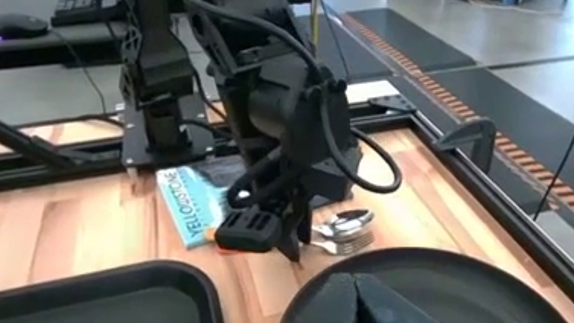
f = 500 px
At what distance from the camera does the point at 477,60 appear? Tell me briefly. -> Estimated at 337 cm.
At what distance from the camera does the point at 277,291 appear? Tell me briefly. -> Estimated at 49 cm.
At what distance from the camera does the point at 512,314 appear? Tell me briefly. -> Estimated at 43 cm.
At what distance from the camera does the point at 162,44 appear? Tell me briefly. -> Estimated at 62 cm.
